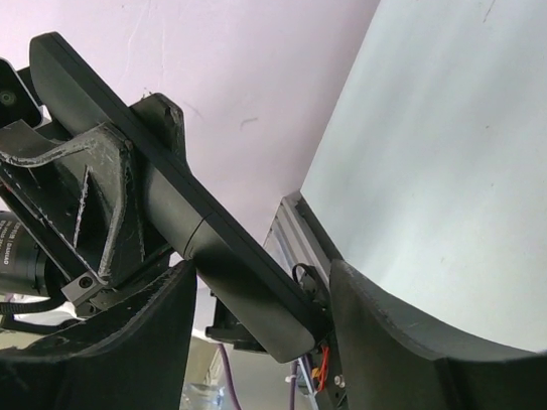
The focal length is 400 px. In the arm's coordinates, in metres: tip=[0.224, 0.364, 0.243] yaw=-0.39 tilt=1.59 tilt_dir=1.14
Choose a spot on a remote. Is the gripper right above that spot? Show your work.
Remote: at (171, 200)
Spot straight below the gripper: (263, 267)
Error right in the image ~ 0.010 m, ignoring height (the point only appears left of the landing spot because of the viewpoint)
Error up in the image ~ 0.010 m
Image right, in the arm's axes = (cos(yaw), sin(yaw)) = (cos(-0.39), sin(-0.39)) = (0.925, -0.380)
Image up, in the arm's axes = (-sin(yaw), cos(yaw)) = (0.380, 0.925)
Move = error right * image right + error up * image up = 0.010 * (0.925, -0.380) + 0.010 * (0.380, 0.925) = (0.013, 0.005) m
Target = tip + move = (0.224, 0.364) + (0.013, 0.005) = (0.237, 0.369) m
Length of the move = sqrt(0.013**2 + 0.005**2) = 0.014 m
Lined up (within 0.02 m)? 0.014 < 0.02, so yes
